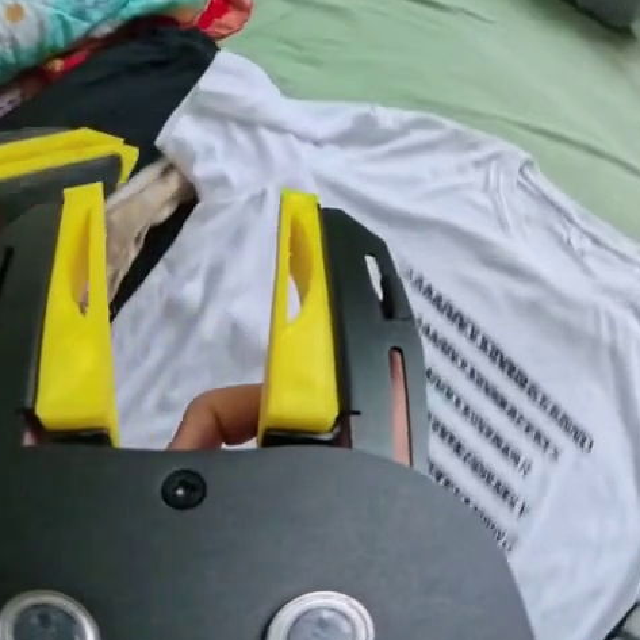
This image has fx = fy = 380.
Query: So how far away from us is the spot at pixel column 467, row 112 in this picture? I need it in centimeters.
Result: 46.6 centimeters
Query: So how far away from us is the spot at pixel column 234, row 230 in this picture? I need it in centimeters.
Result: 34.3 centimeters
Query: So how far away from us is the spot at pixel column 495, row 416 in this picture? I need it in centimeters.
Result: 35.5 centimeters
